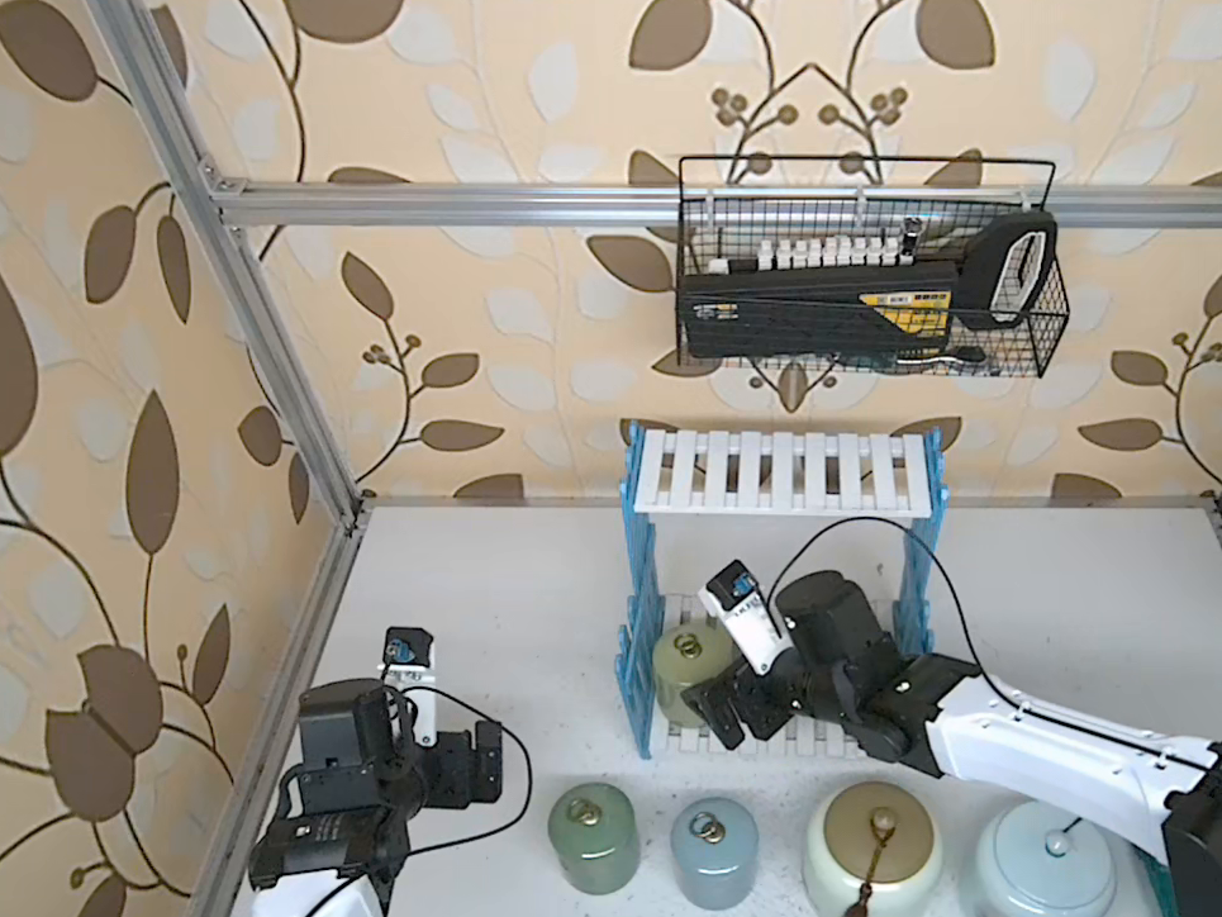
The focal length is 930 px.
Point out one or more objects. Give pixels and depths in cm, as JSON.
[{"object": "white socket bit rail", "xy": [774, 256], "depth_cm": 84.5}, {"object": "black and yellow tool case", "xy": [1002, 281], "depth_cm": 88.4}]
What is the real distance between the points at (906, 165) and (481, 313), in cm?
48.2
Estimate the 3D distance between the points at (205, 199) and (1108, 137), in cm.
88.3
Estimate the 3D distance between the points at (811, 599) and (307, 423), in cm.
76.8
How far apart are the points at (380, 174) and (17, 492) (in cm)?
45.2
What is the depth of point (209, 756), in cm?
97.9
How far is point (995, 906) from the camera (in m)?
0.807
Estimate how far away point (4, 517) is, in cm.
70.1
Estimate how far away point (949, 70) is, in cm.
85.3
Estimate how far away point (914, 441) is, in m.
0.895
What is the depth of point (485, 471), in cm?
123.4
